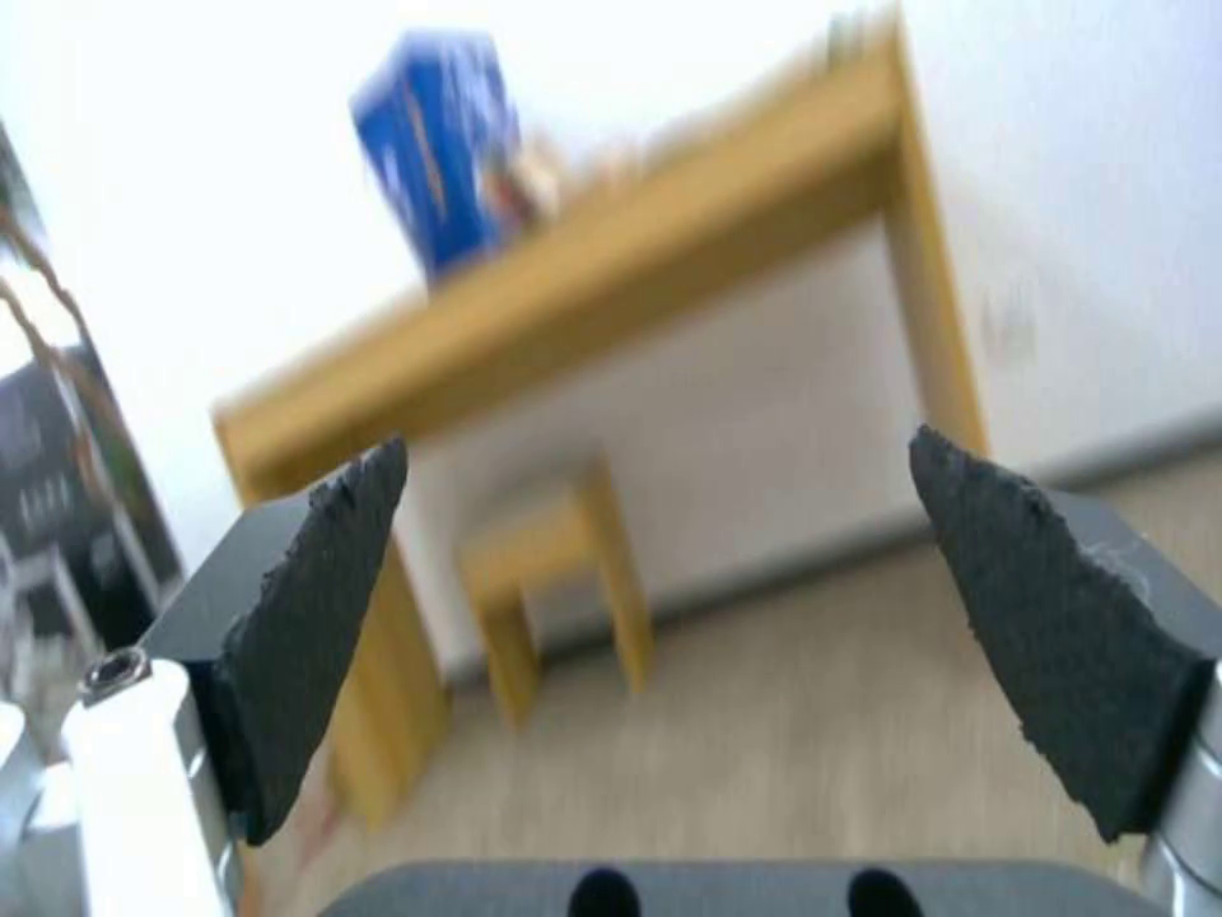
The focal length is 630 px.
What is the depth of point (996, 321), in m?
1.291
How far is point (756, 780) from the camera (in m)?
1.038
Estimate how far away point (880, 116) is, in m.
0.864
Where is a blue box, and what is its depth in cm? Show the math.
Location: (441, 144)
Opposite edges: (373, 173), (517, 125)
Size in pixels = sqrt((517 - 373)^2 + (173 - 125)^2) = 152 px
Actual size: about 28.1 cm
Depth = focal length * actual size / size in pixels = 630 * 28.1 / 152 = 116.5 cm
